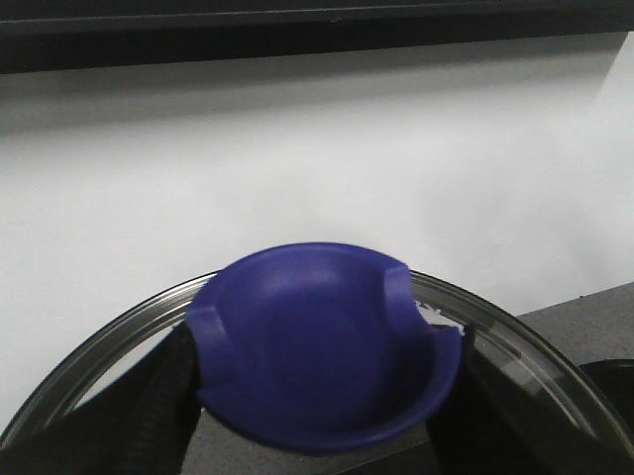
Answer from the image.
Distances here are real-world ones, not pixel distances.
Q: Length of the straight line joining pixel <583, 406> and pixel <18, 310>? Roughly is fine.
A: 0.34 m
Q: Given pixel <294, 202> and pixel <213, 98>, return the one closer to the camera.
A: pixel <213, 98>
Q: Depth-wise, pixel <193, 374> or pixel <583, 406>: which comes first?
A: pixel <193, 374>
Q: How far off is pixel <216, 297> from whoever took this picture? Roughly is fine.
A: 0.11 m
Q: Please tell me whether pixel <18, 310> or pixel <311, 22> is farther from the camera.
A: pixel <18, 310>
